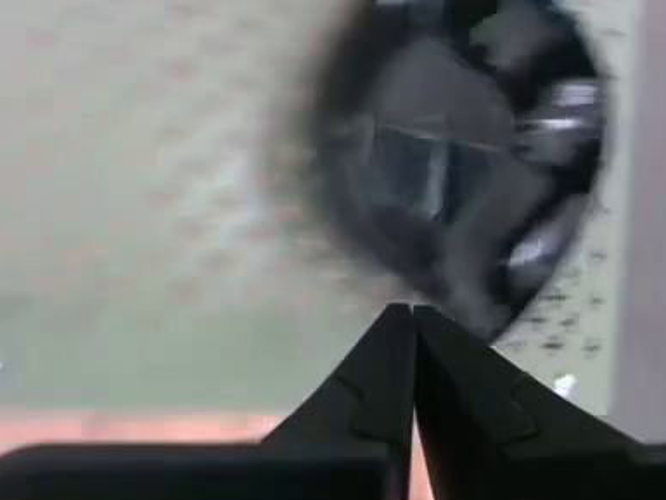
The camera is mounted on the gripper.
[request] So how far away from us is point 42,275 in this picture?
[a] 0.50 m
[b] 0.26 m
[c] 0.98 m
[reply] b
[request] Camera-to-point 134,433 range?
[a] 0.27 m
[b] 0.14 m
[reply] a
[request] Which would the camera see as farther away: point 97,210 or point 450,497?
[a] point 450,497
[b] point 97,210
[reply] b
